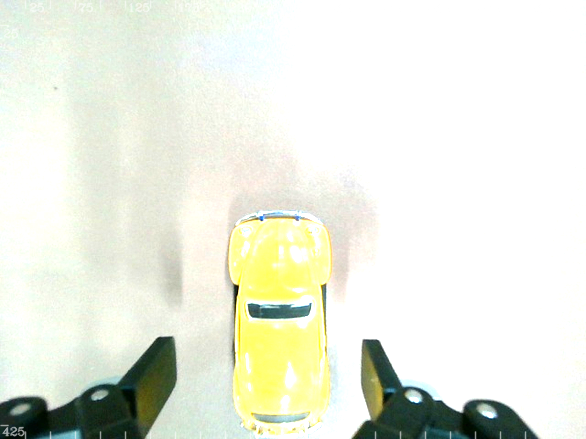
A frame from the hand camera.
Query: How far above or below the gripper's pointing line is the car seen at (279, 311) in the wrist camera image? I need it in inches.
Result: up by 0.9
